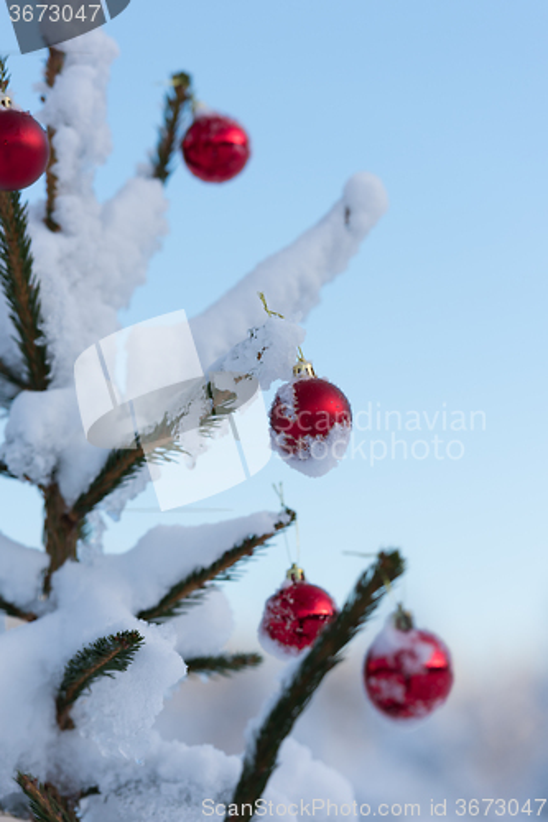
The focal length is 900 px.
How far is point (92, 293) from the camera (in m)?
0.822
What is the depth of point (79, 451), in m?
0.719
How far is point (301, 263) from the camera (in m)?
0.795
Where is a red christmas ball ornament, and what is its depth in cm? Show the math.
Position in the image: (310, 421)
Endpoints: (303, 359), (316, 475)
Size in the image = √((316 - 303)² + (475 - 359)²) = 117 px
Physical size ≈ 7.7 cm
Distance from the camera = focal length × physical size / size in the image = 900 × 7.7 / 117 = 59.2 cm
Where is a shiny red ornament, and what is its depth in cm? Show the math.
Position in the image: (407, 669)
Endpoints: (400, 607), (412, 719)
Size in the image = √((412 - 400)² + (719 - 607)²) = 113 px
Physical size ≈ 6.6 cm
Distance from the camera = focal length × physical size / size in the image = 900 × 6.6 / 113 = 52.6 cm
